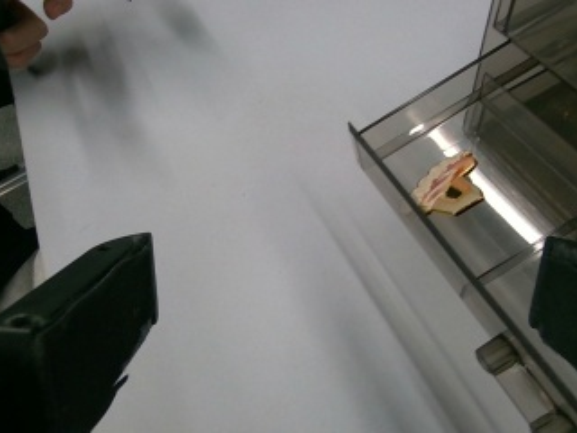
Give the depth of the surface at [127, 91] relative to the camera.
12.4 inches.
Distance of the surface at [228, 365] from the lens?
7.7 inches.
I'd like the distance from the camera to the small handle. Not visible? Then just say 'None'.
4.8 inches.
